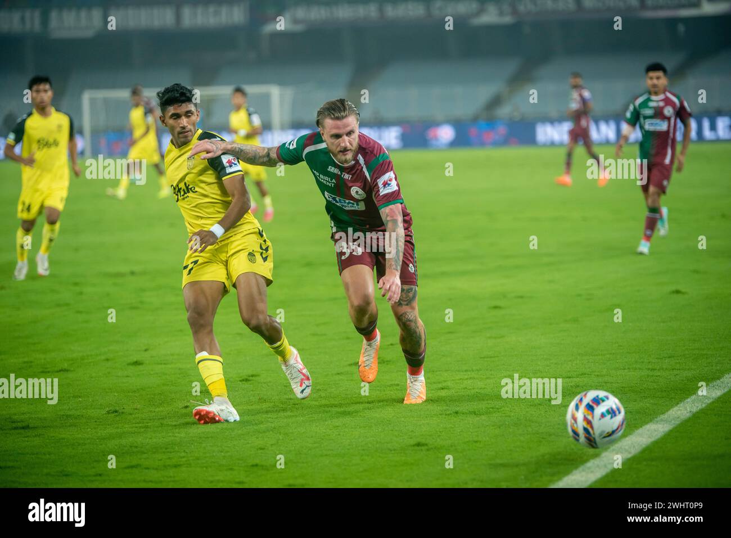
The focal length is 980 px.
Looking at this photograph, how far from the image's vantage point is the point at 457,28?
49.8 metres

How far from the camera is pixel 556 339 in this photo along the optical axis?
892 cm

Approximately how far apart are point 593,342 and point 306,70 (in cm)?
4295

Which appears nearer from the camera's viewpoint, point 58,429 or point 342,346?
point 58,429

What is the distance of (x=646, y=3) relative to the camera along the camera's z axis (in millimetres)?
42688

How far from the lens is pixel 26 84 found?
4916cm

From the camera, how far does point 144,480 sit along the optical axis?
5414 mm

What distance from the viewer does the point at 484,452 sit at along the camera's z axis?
225 inches

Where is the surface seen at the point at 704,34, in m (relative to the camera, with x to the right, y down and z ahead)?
(16.25, -11.25, 47.03)

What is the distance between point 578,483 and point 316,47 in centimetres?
4776

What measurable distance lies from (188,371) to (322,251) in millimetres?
7295

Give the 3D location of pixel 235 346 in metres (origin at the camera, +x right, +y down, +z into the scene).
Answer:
(-1.25, 0.74, 9.38)

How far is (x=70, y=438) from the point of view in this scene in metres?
6.41

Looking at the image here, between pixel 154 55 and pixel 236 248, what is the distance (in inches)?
1826

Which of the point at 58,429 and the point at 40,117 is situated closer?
the point at 58,429

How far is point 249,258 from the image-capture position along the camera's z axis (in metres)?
6.89

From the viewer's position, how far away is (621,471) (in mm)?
5289

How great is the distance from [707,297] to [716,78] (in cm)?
3139

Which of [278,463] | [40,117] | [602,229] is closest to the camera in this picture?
[278,463]

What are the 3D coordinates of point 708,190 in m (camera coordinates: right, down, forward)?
(7.49, -1.72, 21.42)

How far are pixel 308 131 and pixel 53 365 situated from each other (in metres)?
32.7

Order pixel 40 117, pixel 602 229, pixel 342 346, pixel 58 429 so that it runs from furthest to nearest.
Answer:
pixel 602 229 → pixel 40 117 → pixel 342 346 → pixel 58 429

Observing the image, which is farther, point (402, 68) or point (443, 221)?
point (402, 68)
